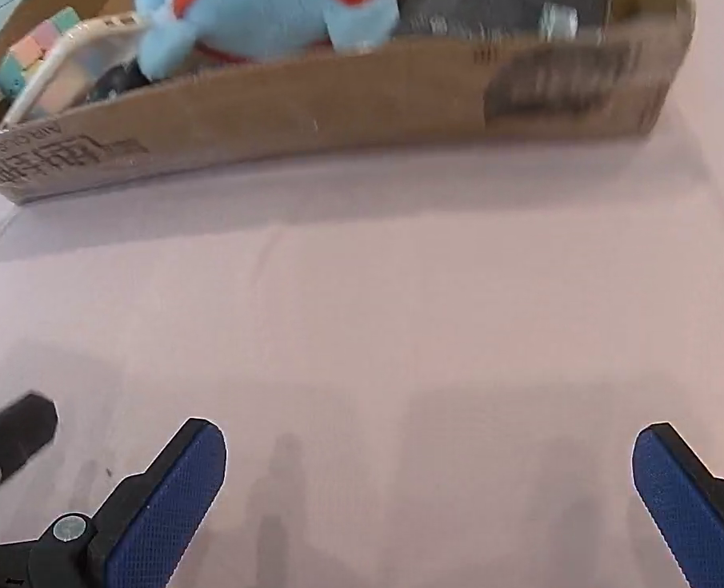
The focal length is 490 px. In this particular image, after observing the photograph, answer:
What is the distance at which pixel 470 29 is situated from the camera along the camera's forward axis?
0.19 metres

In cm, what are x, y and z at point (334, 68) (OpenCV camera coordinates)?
(-1.2, -8.3, 16.9)

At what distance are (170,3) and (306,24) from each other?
0.07 m

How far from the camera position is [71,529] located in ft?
0.22

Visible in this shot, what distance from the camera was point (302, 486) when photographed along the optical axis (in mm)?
136

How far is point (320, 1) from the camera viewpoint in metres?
0.19

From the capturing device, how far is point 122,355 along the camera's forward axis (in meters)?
0.18

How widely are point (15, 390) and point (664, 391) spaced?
0.834 ft

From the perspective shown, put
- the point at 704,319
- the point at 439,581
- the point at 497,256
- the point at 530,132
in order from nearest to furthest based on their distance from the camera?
the point at 439,581 → the point at 704,319 → the point at 497,256 → the point at 530,132

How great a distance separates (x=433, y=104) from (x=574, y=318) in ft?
0.33

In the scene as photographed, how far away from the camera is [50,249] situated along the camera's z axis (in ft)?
0.78

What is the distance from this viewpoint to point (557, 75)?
166 millimetres

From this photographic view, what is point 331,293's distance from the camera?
180 mm

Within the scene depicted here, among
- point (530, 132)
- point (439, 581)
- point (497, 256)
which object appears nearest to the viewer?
point (439, 581)

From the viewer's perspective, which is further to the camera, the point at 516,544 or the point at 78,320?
the point at 78,320

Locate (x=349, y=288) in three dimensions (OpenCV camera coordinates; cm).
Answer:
(-0.5, -0.2, 17.9)

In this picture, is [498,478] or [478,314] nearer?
[498,478]

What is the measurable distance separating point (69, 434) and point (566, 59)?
0.23 m

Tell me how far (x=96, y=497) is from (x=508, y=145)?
22.5cm

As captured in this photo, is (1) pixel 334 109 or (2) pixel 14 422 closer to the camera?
(2) pixel 14 422

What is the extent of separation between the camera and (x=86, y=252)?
228mm

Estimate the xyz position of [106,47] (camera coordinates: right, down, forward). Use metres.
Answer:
(-0.136, -0.124, 0.208)

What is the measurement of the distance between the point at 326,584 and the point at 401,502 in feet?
0.10
